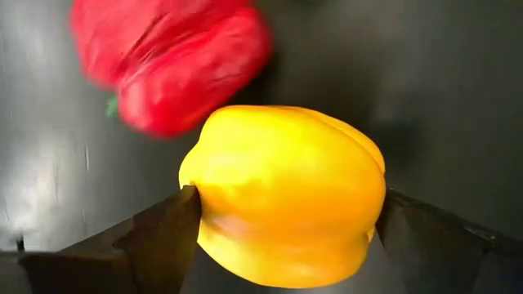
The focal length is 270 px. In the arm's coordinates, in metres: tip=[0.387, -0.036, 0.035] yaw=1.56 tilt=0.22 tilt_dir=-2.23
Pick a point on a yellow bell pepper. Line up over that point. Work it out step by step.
Yellow bell pepper: at (285, 196)
Where the gripper would land: (288, 196)
Error right in the picture ~ 0.002 m
Error up in the picture ~ 0.009 m
Picture right, in the arm's axes = (cos(yaw), sin(yaw)) = (cos(1.56), sin(1.56)) = (0.011, 1.000)
Picture up, in the arm's axes = (-sin(yaw), cos(yaw)) = (-1.000, 0.011)
Move = error right * picture right + error up * picture up = 0.002 * (0.011, 1.000) + 0.009 * (-1.000, 0.011) = (-0.009, 0.002) m
New position = tip + move = (0.387, -0.036) + (-0.009, 0.002) = (0.378, -0.034) m
Length of the move = sqrt((-0.009)**2 + 0.002**2) = 0.009 m
Lined up before moving (within 0.02 m)? 0.009 < 0.02, so yes
